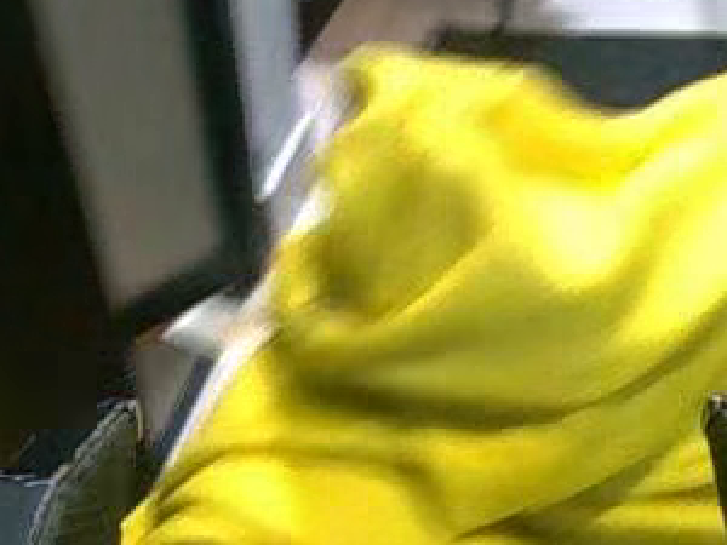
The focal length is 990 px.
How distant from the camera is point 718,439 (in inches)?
4.26

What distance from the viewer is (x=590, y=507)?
209mm

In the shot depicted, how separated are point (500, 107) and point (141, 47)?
0.809m

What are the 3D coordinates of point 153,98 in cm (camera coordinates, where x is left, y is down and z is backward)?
(21.1, -17.4, -99.3)

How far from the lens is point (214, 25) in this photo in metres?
1.009

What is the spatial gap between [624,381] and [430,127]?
0.186 ft

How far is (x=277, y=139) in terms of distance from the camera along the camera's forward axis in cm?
121.1

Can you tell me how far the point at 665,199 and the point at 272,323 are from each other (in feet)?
0.265

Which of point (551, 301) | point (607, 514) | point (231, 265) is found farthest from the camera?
point (231, 265)

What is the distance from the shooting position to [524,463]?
7.43 inches

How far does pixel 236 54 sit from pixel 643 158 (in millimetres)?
881

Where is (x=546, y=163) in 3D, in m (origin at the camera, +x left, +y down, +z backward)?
(-0.039, -0.023, -0.218)

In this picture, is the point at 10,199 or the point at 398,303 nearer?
the point at 398,303

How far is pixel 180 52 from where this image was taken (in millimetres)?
1000

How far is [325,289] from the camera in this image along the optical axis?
0.190m

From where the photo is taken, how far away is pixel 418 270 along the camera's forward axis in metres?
0.178

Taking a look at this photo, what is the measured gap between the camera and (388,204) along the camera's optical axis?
6.97 inches

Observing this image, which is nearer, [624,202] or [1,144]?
[624,202]

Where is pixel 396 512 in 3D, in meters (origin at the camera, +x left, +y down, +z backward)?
(-0.006, 0.048, -0.197)

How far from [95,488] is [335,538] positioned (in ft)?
0.347

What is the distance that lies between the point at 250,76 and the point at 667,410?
0.956m

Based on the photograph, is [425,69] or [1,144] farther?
[1,144]

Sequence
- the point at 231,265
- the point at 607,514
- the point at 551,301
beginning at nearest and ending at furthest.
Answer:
the point at 551,301 < the point at 607,514 < the point at 231,265
